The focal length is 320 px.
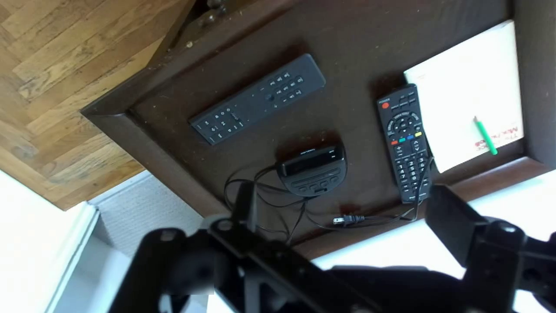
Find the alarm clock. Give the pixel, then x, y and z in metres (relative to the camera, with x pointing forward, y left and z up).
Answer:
[315, 174], at (0.431, -0.047, -0.022)

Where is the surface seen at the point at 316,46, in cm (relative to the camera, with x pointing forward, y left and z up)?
(36.5, -4.2, 12.8)

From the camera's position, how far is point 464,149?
1.527ft

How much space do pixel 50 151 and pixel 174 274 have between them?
1453mm

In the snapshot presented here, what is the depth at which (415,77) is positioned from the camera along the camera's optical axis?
39.4cm

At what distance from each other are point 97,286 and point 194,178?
1.335 m

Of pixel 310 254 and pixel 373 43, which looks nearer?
pixel 373 43

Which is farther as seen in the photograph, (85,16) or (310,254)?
(85,16)

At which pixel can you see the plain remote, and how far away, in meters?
(257, 99), 0.377 meters

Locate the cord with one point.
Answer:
(418, 196)

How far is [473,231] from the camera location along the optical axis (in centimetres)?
12.3

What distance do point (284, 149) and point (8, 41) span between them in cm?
104.6

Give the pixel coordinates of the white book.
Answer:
(469, 93)

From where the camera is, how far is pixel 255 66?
14.79 inches

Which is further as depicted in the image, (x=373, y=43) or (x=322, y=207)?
(x=322, y=207)

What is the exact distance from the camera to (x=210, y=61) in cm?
36.8

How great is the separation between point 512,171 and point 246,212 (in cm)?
51.9

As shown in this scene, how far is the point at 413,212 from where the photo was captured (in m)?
0.522

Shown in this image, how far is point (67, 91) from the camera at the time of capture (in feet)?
3.593

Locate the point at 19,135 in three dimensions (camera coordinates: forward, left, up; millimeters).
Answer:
(1201, 980, 84)

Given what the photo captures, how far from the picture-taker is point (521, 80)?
1.299ft
